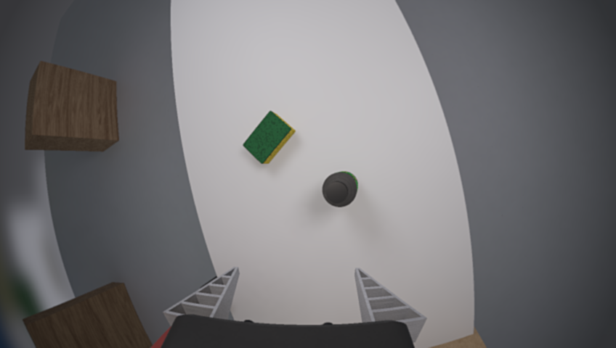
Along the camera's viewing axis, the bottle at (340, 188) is 0.336 m out.
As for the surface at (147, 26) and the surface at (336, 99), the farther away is the surface at (147, 26).
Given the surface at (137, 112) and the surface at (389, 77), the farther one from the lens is the surface at (137, 112).
